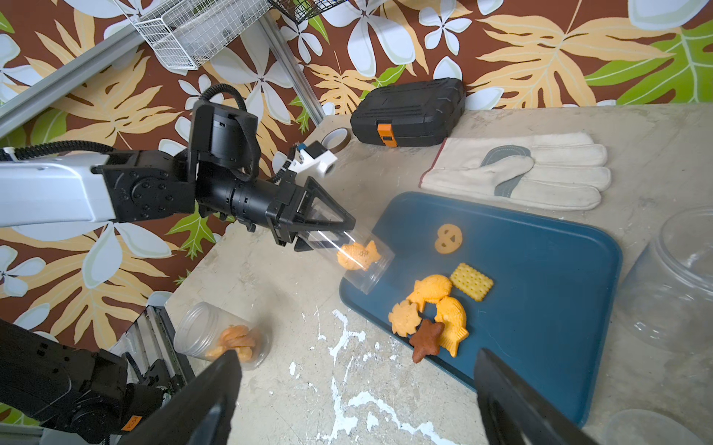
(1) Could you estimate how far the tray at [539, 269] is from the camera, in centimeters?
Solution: 30.4
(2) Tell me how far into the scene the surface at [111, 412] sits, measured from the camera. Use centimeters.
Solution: 35.4
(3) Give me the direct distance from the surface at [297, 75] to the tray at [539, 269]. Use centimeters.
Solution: 79.4
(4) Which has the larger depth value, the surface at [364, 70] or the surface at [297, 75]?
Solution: surface at [297, 75]
